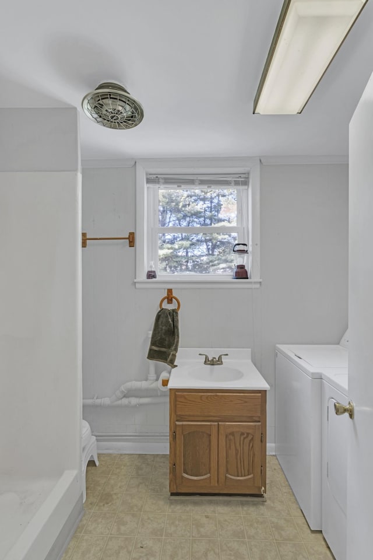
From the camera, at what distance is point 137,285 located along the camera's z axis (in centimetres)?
254

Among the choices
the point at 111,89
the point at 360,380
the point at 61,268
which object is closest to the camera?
the point at 360,380

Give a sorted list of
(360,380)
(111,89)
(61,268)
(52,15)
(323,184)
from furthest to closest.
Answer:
1. (323,184)
2. (61,268)
3. (111,89)
4. (52,15)
5. (360,380)

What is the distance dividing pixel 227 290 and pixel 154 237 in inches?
29.4

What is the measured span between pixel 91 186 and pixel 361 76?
190 centimetres

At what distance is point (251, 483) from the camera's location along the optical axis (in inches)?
76.7

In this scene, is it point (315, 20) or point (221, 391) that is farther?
point (221, 391)

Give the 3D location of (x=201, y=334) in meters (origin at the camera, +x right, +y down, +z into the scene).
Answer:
(0.12, 0.43, 2.54)

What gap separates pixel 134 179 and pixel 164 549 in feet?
7.72

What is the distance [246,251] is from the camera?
8.36 feet

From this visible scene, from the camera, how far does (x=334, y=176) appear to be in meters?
2.50

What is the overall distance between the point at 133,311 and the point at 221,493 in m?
1.36

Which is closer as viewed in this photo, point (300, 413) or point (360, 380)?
point (360, 380)

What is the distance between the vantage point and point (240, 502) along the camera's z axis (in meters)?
1.96

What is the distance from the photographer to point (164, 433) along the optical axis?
254cm

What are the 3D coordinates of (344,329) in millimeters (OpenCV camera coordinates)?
(1220, 386, 2506)

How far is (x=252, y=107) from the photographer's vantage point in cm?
178

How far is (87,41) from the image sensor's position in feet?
4.19

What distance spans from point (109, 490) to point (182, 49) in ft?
8.06

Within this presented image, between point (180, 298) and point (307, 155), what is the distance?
147cm

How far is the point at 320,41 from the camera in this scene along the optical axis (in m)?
1.20

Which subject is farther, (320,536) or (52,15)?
(320,536)

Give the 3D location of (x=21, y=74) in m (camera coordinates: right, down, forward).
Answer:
(-0.77, -0.96, 1.51)
